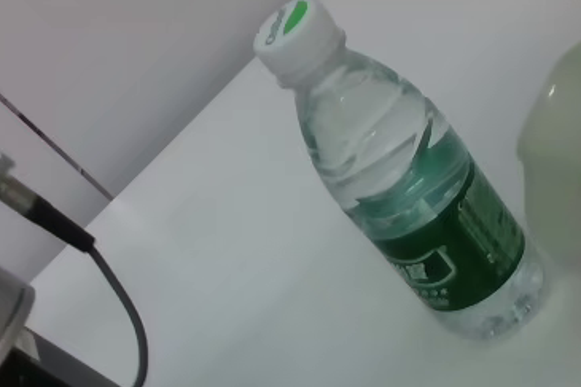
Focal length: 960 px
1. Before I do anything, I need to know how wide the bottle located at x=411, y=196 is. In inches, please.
around 2.3 in
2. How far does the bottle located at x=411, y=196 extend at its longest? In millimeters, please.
around 177 mm
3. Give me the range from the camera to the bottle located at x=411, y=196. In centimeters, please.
around 39.6 cm
